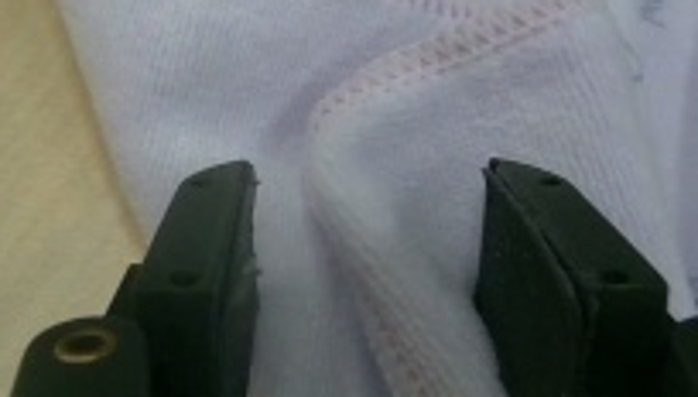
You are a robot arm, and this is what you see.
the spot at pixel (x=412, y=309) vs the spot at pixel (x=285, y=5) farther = spot at pixel (x=285, y=5)
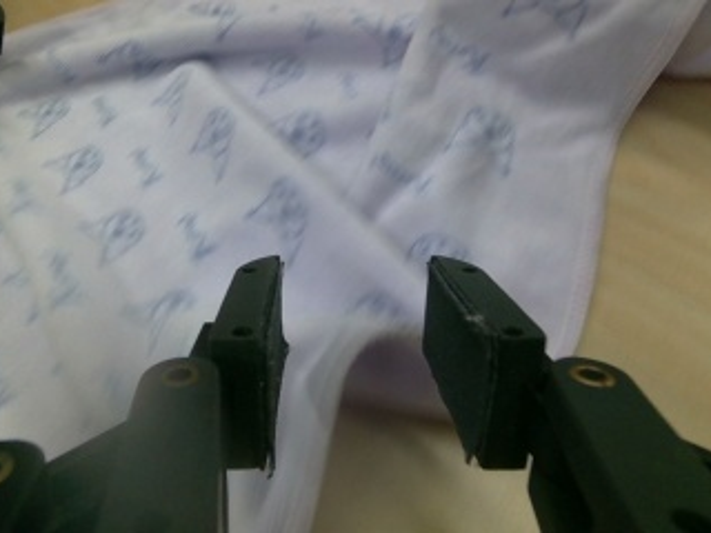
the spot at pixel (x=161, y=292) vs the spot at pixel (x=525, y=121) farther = spot at pixel (x=525, y=121)
